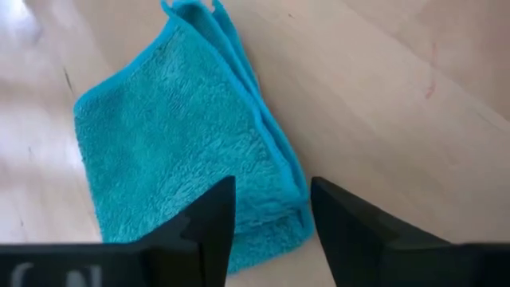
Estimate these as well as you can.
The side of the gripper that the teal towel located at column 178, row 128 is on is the left.
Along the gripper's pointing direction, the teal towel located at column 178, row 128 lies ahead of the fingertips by 5.3 centimeters.
